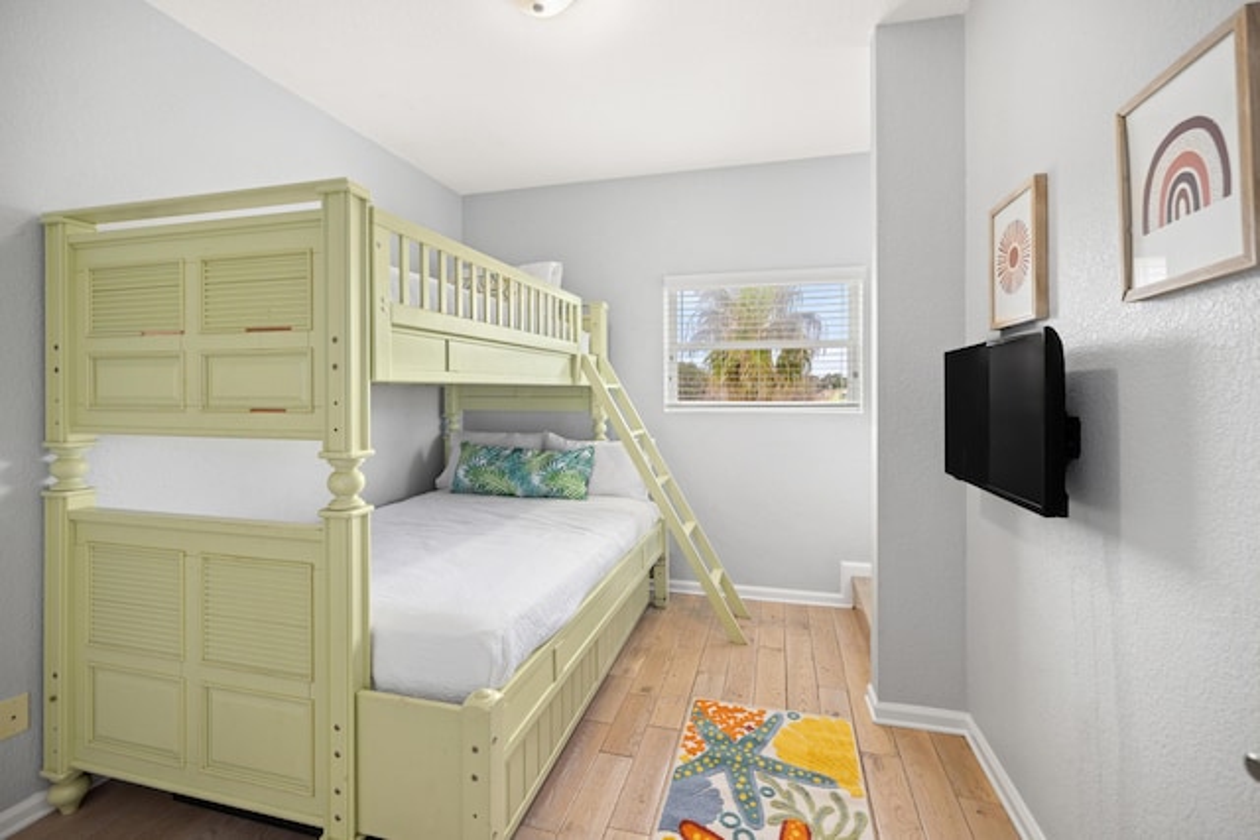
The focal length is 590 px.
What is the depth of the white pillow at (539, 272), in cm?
353.7
